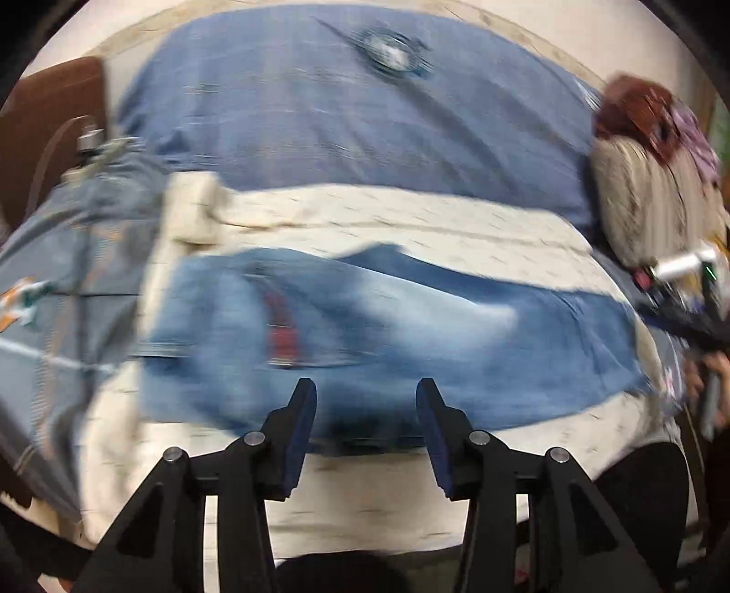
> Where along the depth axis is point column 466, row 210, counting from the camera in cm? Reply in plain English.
About 48.2 cm.
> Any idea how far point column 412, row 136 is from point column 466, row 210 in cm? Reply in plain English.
About 17.8 cm apart.
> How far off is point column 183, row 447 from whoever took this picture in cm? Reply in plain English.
It's 18.0 cm away.
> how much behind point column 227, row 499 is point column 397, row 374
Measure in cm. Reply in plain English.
About 17.6 cm.
